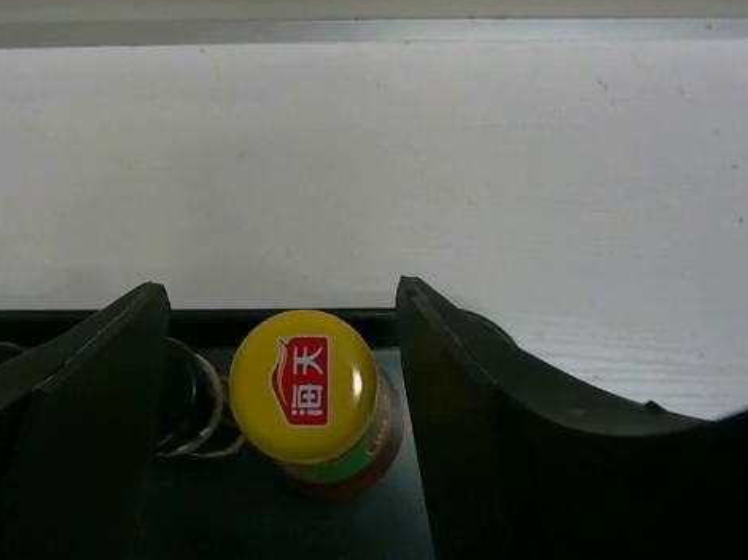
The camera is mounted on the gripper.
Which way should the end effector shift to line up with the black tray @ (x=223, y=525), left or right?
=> Left.
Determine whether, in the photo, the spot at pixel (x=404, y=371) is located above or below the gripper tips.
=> Below.
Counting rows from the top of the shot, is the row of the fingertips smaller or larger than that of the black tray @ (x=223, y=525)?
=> Smaller.
